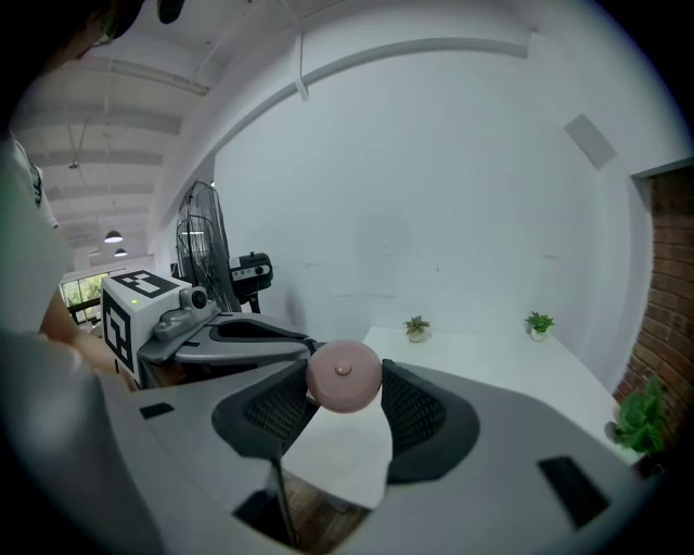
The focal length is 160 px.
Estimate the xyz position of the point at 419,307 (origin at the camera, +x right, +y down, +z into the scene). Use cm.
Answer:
(28.6, 9.9, 61.1)

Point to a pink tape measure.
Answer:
(343, 374)

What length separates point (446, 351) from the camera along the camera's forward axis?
467 mm

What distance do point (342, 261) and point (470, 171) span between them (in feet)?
2.007

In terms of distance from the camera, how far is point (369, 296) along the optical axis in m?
0.687

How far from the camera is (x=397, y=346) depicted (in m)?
0.544

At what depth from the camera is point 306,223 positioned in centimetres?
74.1

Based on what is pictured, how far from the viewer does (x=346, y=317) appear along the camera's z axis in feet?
2.468

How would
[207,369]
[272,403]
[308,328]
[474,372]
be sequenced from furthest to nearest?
[308,328] > [474,372] > [207,369] > [272,403]

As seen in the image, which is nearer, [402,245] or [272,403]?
[272,403]

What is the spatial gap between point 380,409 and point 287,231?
0.822m

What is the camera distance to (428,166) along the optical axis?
1.601ft

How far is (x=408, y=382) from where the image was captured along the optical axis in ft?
0.225

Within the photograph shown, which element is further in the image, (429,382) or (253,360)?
(253,360)

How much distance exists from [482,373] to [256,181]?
1351 mm

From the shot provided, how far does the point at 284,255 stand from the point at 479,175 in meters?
0.928

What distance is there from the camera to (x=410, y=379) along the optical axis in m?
0.069

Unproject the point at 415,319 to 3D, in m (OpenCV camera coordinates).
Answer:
(0.249, 0.133, 0.556)
